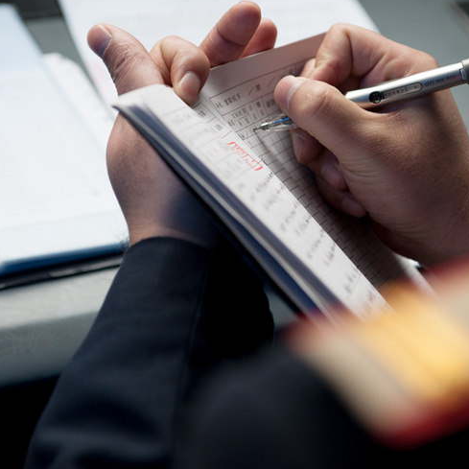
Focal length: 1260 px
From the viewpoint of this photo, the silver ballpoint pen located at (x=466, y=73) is 22.8 inches away.
